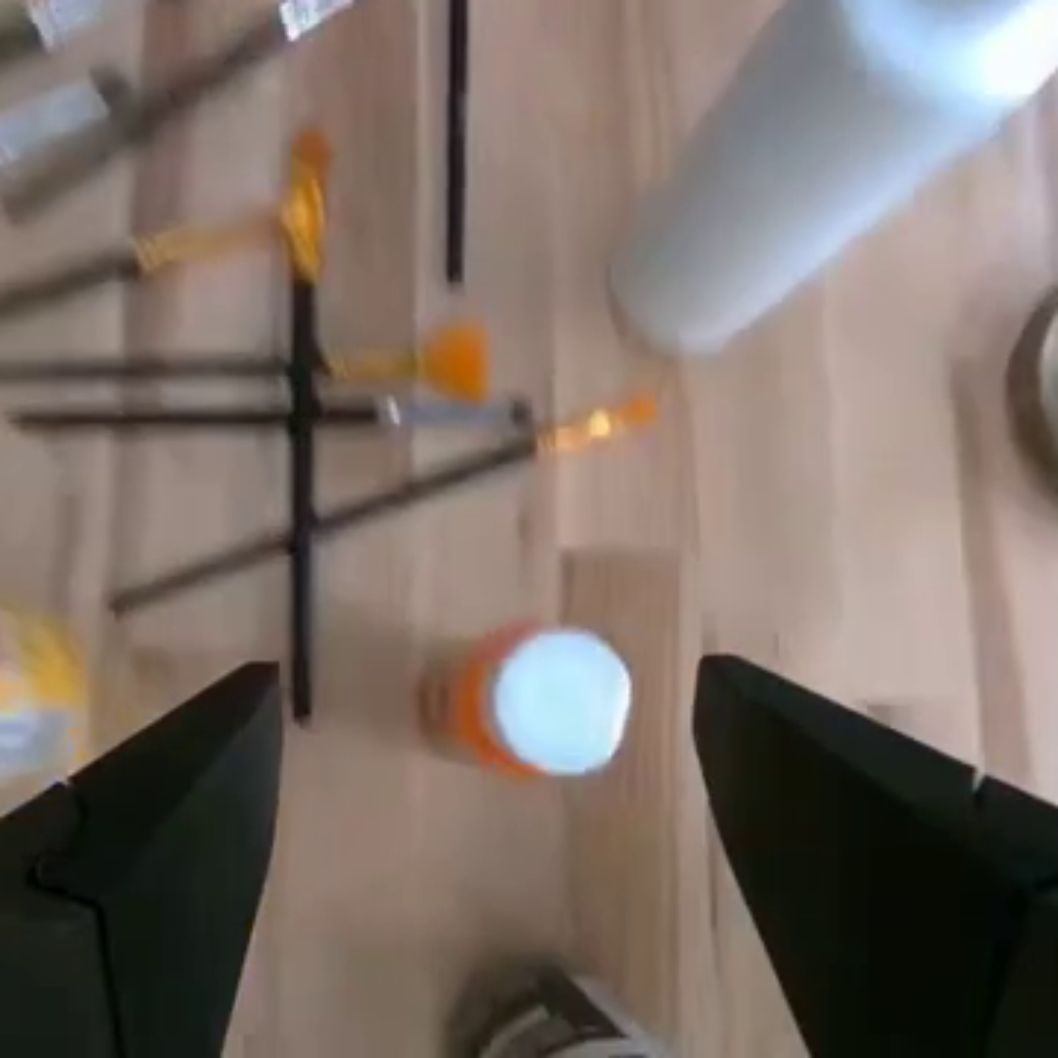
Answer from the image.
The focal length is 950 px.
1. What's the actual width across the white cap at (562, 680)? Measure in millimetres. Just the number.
26
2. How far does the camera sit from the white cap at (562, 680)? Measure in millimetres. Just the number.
179
